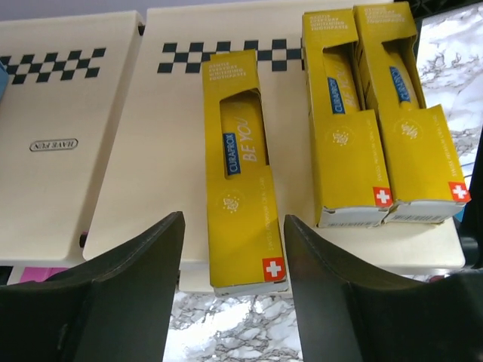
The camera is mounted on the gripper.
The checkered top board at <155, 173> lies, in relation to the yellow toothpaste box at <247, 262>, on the left side of it in the image.
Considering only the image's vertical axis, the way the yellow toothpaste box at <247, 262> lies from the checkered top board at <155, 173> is down.
